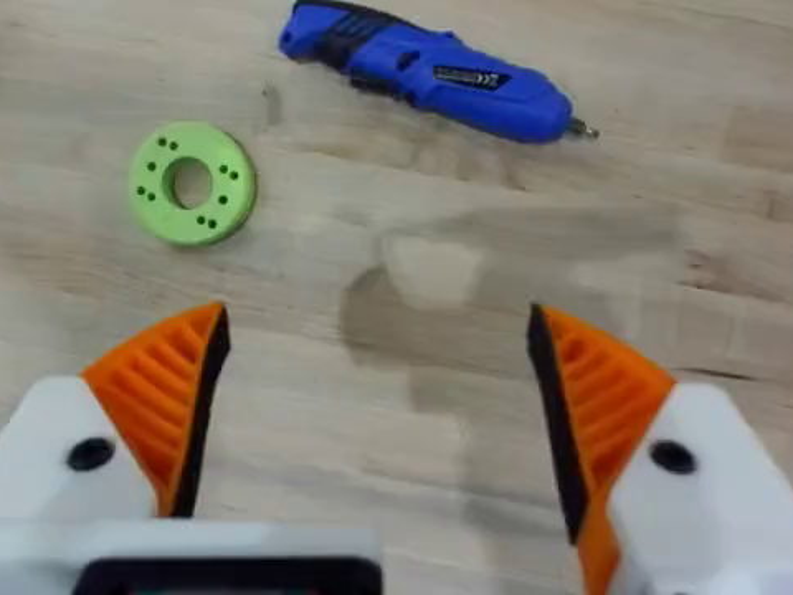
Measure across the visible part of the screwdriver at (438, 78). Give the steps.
Physical size ≈ 5.2 cm
Edges: (427, 111), (453, 36)
Size in the image = √((453 - 427)² + (111 - 36)²) = 79 px
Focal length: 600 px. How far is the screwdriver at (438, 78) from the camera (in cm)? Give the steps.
Depth = focal length × physical size / size in the image = 600 × 5.2 / 79 = 39.5 cm
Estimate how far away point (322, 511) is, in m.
0.46
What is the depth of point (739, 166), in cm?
43.2
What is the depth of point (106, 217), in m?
0.46
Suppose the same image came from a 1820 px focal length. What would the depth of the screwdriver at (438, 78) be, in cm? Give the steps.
Depth = focal length × physical size / size in the image = 1820 × 5.2 / 79 = 119.8 cm
